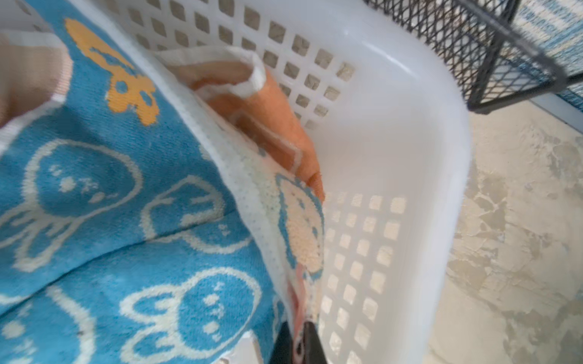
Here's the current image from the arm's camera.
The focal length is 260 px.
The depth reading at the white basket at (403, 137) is 108 millimetres.
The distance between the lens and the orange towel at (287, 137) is 129 millimetres.
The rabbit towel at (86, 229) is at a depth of 113 millimetres.
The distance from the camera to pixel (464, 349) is 208 millimetres.
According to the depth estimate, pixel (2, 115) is 125 millimetres from the camera.
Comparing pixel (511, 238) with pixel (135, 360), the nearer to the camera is pixel (135, 360).
